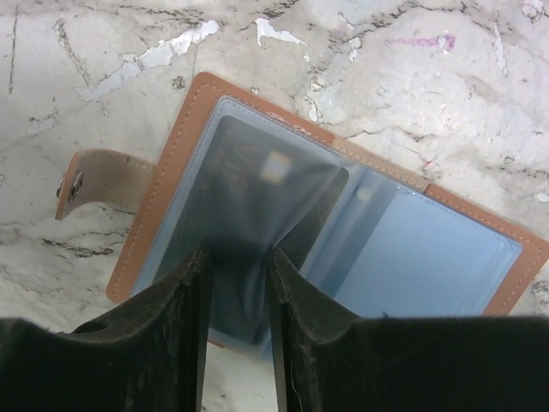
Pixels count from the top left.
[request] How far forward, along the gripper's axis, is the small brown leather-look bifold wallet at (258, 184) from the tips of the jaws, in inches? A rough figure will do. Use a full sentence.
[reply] Looking down the gripper's axis, the fingertips are behind the small brown leather-look bifold wallet at (258, 184) by 1 in.
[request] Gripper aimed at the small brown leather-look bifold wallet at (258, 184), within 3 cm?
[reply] Yes
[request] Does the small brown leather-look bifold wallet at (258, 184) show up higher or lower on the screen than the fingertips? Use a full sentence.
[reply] The small brown leather-look bifold wallet at (258, 184) is higher in the camera image.
